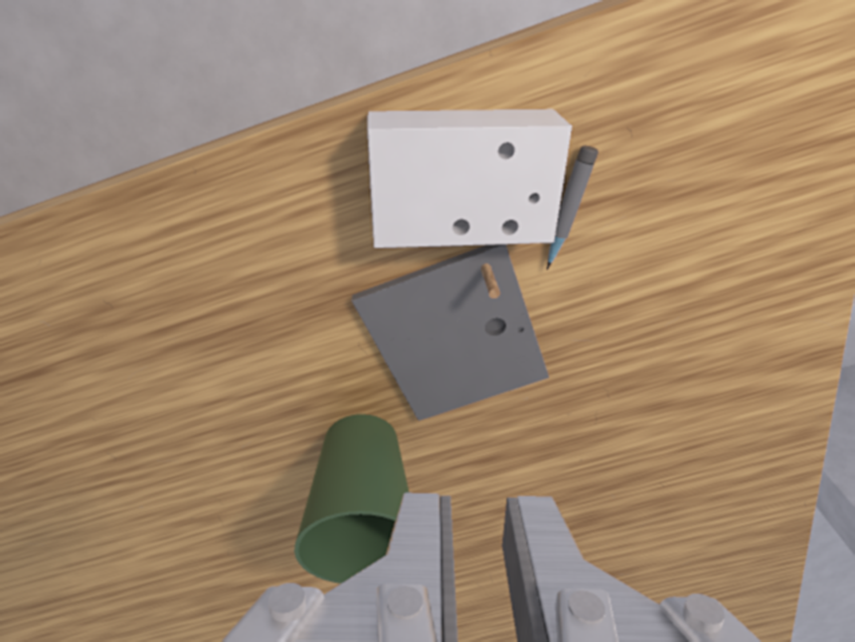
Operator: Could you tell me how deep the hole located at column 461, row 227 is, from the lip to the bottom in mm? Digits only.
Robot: 13
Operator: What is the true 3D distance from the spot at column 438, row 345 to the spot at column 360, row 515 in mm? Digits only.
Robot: 160
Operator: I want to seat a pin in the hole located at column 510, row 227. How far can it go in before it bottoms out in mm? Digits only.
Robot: 13
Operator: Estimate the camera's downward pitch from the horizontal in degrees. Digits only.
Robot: 55
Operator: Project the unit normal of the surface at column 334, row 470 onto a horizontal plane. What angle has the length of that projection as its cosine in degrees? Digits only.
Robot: 8
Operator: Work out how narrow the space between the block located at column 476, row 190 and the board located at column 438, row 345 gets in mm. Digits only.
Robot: 14
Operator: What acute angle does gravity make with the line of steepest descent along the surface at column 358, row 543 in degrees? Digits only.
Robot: 8
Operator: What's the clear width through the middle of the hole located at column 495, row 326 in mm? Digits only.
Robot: 16
